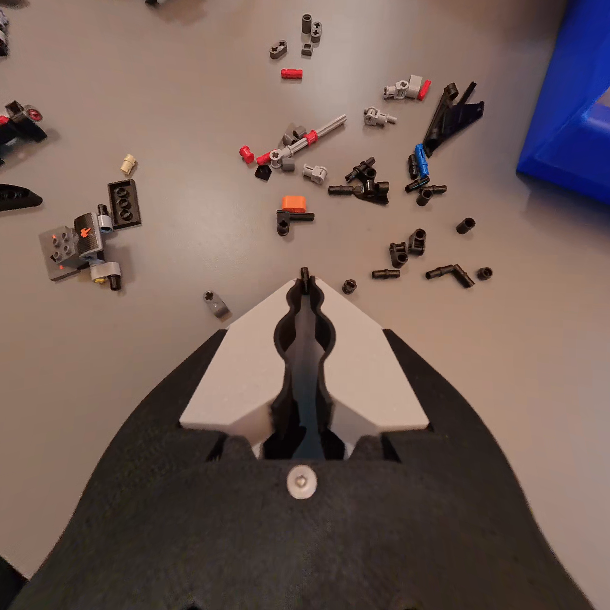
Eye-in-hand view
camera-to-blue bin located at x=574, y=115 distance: 123mm.
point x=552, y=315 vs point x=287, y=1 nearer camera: Point x=552, y=315.
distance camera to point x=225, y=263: 159mm.
